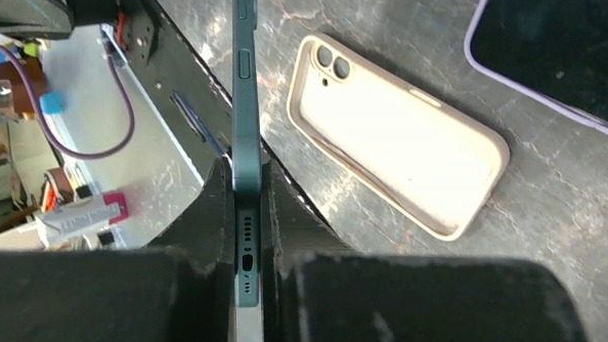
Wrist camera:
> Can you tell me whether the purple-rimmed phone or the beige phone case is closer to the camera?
purple-rimmed phone
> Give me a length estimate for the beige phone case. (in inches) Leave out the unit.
6.1
